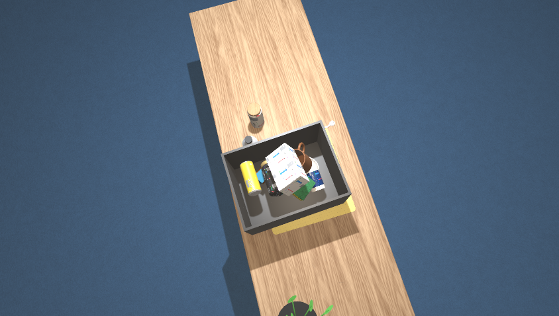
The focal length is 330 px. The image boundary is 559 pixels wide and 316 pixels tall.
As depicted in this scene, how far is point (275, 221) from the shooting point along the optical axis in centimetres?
119.6

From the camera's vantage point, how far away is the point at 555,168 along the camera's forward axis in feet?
7.58

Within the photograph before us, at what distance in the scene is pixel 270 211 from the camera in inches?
54.76

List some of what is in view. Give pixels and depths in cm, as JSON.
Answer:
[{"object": "can", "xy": [250, 178], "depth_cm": 128.0}, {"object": "box", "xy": [287, 170], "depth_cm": 117.5}, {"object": "jar", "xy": [255, 115], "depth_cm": 137.0}]

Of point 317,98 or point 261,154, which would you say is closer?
point 261,154

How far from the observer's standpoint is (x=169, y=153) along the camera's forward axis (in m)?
2.50

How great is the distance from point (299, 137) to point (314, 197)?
0.864 feet

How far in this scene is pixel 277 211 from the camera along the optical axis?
4.556 ft

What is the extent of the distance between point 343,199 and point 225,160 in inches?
18.50

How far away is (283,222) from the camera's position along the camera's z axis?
4.301ft

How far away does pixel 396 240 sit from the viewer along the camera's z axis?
223.7cm

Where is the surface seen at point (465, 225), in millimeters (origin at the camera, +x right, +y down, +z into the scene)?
(1245, 455, 2239)

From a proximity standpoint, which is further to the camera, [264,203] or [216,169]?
[216,169]

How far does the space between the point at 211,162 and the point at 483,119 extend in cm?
201.6

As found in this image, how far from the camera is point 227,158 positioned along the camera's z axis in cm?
128.6

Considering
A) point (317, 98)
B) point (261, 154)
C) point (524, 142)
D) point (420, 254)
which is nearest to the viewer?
point (261, 154)

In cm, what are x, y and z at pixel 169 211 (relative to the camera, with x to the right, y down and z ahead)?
(-78.7, 38.5, 237.7)

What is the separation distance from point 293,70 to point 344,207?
68.1 centimetres
